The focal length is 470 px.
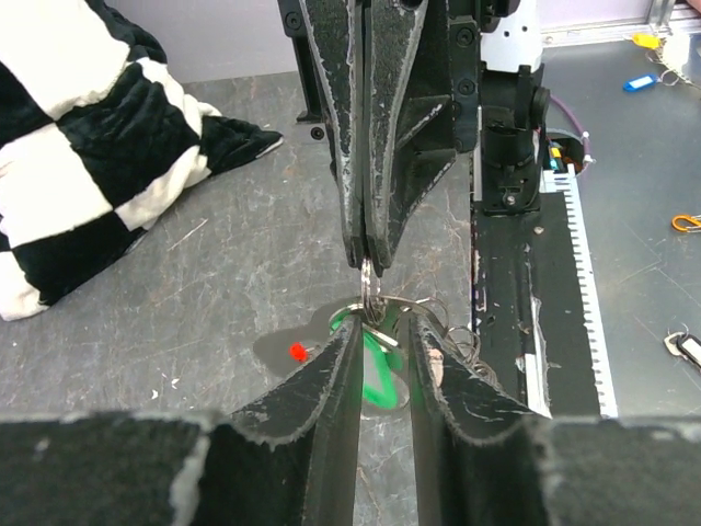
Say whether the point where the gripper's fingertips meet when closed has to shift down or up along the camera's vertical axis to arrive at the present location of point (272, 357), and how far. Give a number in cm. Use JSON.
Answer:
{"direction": "down", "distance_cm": 8.7}

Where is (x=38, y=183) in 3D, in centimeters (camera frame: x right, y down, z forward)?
(-37.2, -9.5, 59.6)

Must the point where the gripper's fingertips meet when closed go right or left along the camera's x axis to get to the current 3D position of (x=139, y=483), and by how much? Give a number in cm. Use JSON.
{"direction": "left", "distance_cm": 2.4}

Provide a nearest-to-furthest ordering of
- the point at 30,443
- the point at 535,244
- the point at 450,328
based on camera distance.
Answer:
the point at 30,443
the point at 450,328
the point at 535,244

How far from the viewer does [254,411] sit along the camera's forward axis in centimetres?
8.0

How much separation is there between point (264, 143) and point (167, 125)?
14.3cm

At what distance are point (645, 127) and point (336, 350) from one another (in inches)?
26.08

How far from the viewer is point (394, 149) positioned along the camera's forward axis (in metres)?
0.141

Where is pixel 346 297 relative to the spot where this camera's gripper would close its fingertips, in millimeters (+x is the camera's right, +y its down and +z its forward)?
(-14, 21, 411)

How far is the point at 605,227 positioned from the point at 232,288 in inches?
17.95

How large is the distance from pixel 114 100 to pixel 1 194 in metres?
0.176

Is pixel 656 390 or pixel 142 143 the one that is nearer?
pixel 656 390

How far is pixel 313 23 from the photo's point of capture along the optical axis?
0.148 m

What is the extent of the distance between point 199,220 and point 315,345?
281mm

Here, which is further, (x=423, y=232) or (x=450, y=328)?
(x=423, y=232)

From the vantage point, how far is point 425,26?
16.2 centimetres

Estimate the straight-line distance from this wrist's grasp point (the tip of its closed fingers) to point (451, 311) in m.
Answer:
0.383

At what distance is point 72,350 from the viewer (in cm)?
61.0

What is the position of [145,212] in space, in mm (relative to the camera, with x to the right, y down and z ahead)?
(-275, -69, 661)

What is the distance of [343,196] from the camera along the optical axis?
5.36 inches

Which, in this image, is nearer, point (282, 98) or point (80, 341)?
point (80, 341)

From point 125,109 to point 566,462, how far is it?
0.699 metres

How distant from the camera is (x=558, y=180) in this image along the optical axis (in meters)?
0.585

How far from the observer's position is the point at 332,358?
10.7 centimetres

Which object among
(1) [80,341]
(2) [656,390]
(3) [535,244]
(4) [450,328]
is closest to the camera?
(2) [656,390]

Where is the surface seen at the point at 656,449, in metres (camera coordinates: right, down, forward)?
(0.021, 0.013, 0.030)

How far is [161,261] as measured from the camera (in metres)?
0.662
